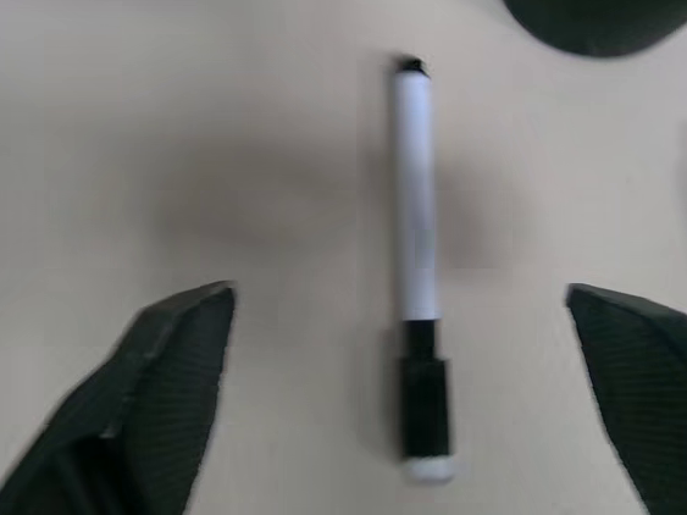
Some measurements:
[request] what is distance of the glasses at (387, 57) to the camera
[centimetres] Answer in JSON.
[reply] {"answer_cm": null}
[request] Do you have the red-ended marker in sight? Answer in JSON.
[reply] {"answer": false}
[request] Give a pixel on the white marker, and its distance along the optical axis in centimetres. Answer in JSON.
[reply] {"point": [414, 201], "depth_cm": 12.9}
